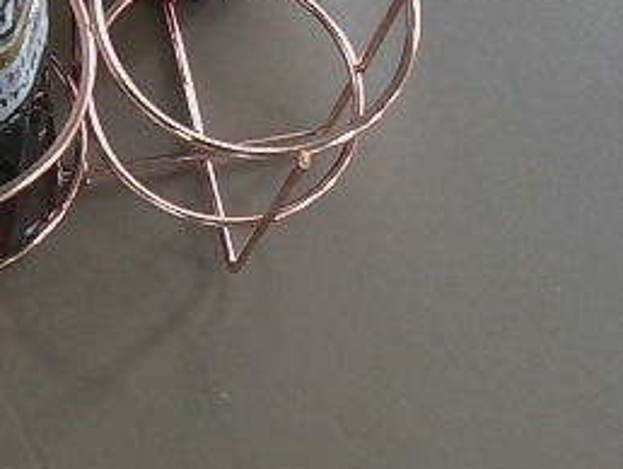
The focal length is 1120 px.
1. Which one is closer to the lens, the spot at pixel (392, 66) or the spot at pixel (83, 424), in this image? Tell me briefly.
the spot at pixel (83, 424)
2. How far does the camera sit from the spot at pixel (206, 383)? Answer in a sentence.
That's 37.5 centimeters.
3. Give the depth of the spot at pixel (274, 412) relative to the camera. Tell me briefly.
Looks like 37.8 centimeters.
4. what is distance of the spot at pixel (76, 349) to the camera
Tell me briefly.
Roughly 36.8 centimeters from the viewpoint.
5. What's the camera's distance to the spot at pixel (525, 240)? Answer in a sentence.
Its depth is about 41.7 centimeters.
